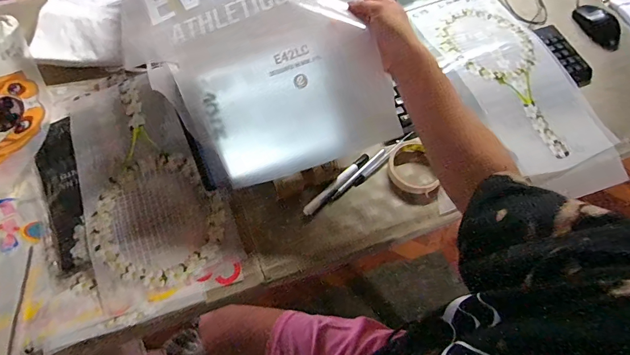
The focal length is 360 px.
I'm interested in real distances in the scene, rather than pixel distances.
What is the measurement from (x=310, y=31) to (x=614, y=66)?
0.676m

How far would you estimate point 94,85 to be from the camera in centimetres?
66.3

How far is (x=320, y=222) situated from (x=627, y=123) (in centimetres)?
68.2

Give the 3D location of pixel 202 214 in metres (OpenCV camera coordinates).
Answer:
(-0.164, 0.053, 0.527)

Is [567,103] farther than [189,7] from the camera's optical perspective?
Yes

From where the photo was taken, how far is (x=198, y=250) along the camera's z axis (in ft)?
1.660

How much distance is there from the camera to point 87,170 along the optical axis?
55.1 centimetres

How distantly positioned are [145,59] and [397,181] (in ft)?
1.351

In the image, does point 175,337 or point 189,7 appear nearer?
point 189,7

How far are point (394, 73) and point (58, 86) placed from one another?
593 millimetres

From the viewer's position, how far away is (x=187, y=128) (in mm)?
483

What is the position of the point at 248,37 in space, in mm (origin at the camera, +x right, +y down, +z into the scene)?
(-90, -189, 488)

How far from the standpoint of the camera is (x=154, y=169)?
1.813ft

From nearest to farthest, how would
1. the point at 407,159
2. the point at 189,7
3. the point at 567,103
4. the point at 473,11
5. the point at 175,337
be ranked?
the point at 189,7 < the point at 407,159 < the point at 567,103 < the point at 473,11 < the point at 175,337

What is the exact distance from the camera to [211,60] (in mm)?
483

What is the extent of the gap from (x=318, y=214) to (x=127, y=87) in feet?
1.310

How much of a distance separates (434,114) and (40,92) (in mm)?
658

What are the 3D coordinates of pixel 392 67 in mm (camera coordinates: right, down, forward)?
(99, -142, 466)

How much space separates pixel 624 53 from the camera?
2.433 feet

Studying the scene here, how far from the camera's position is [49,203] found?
0.538m

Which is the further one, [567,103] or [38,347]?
[567,103]

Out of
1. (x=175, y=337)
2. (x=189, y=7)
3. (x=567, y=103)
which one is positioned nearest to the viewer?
(x=189, y=7)

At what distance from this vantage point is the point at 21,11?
2.381ft
